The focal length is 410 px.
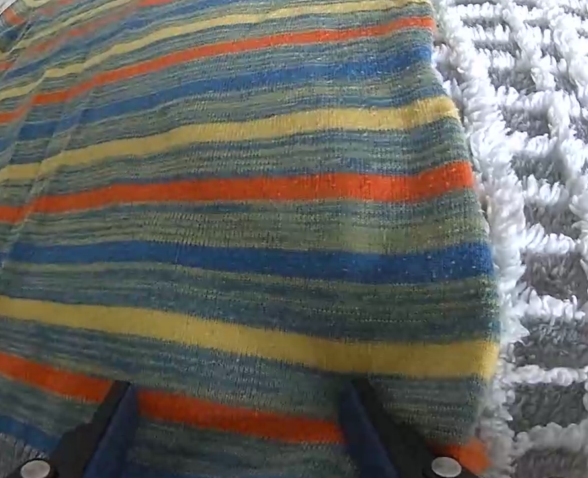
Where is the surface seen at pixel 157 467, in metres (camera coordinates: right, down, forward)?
(-0.040, 0.070, 0.105)

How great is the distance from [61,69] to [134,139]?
123 mm

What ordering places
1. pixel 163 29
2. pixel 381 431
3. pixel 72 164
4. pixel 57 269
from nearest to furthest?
pixel 381 431, pixel 57 269, pixel 72 164, pixel 163 29

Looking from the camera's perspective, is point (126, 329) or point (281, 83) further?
point (281, 83)

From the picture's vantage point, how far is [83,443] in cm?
7.5

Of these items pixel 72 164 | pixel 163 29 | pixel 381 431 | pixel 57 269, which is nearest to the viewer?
pixel 381 431

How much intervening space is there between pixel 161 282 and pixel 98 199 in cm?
5.5

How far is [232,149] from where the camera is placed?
0.490 feet

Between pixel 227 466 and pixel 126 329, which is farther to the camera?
pixel 126 329

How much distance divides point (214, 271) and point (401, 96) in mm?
91

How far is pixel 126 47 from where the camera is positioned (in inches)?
8.32

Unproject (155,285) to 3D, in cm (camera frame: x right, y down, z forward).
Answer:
(-4.7, 1.5, 13.1)

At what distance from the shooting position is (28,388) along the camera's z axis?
0.125m

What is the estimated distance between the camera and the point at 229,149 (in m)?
0.149

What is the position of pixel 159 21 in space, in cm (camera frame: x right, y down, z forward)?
(-7.6, -13.6, 21.6)

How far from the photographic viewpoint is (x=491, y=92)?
0.145 m

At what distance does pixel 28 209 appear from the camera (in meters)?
0.167

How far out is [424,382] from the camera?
0.099m

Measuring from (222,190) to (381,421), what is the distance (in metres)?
0.092

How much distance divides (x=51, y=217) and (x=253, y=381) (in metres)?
0.121

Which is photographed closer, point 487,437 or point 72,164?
point 487,437

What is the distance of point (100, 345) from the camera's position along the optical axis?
0.126 meters

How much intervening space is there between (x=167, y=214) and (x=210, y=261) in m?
0.028
